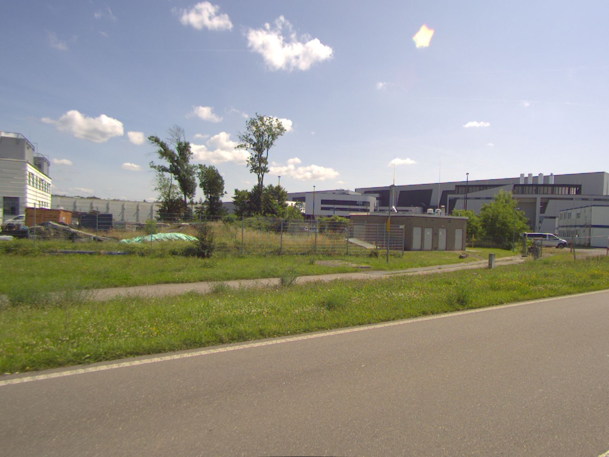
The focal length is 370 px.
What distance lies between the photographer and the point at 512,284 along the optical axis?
390 inches

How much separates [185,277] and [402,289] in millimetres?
9614

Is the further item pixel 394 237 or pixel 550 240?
pixel 550 240

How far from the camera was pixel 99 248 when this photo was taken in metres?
18.7

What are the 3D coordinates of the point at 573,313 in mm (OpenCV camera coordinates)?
(5013, 1537, 6993)

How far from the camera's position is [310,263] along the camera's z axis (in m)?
20.1

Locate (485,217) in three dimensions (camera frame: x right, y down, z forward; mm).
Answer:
(23347, -1345, 48242)

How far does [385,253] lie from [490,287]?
17864mm

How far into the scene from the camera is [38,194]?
65.7 metres

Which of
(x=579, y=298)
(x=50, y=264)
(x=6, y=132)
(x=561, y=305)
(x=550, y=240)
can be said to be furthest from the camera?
(x=6, y=132)

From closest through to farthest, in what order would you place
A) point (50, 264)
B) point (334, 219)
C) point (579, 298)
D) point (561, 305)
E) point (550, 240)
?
point (561, 305) → point (579, 298) → point (50, 264) → point (334, 219) → point (550, 240)

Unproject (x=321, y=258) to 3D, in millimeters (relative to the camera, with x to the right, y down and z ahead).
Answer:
(1017, 1789, 23136)

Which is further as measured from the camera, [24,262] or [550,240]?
[550,240]

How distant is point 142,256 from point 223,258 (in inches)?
155

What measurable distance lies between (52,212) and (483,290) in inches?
1350

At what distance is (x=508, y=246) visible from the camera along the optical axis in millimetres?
46382

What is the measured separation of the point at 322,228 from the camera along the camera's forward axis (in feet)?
125

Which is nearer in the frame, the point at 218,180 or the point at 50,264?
the point at 50,264

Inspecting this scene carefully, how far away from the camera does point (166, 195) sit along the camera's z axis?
78.4 metres

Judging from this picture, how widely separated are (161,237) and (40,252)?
20.0 ft

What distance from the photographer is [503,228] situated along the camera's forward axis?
47833 millimetres

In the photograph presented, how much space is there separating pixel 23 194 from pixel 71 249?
154 feet

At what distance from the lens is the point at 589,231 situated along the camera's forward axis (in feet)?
170
